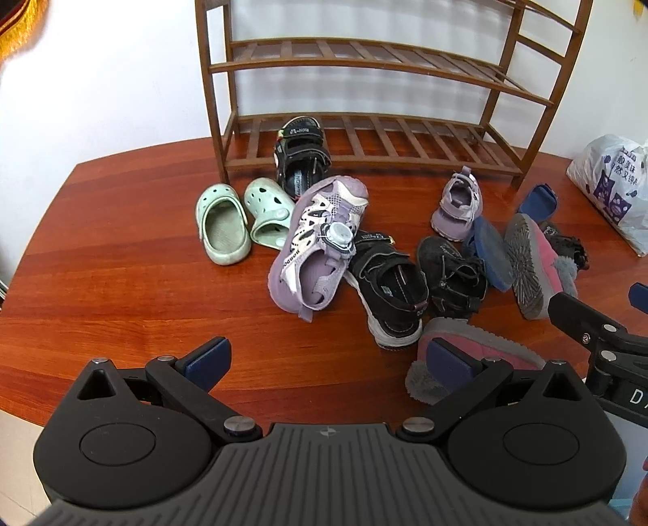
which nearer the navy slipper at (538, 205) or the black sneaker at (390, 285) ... the black sneaker
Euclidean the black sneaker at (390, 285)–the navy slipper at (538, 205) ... 50.4 centimeters
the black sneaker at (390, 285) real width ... 8.5 centimeters
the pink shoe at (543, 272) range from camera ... 39.5 centimeters
